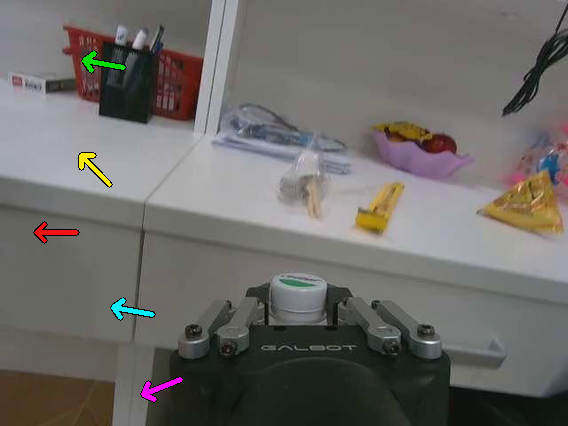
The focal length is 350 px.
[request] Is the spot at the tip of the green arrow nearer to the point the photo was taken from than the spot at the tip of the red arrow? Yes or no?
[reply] no
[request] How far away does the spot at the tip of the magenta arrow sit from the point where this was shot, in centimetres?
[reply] around 41 centimeters
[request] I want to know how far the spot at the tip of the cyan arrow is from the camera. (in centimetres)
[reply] around 32 centimeters
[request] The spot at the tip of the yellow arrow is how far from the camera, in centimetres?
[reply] around 35 centimeters
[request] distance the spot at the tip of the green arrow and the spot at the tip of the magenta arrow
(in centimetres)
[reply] around 54 centimeters
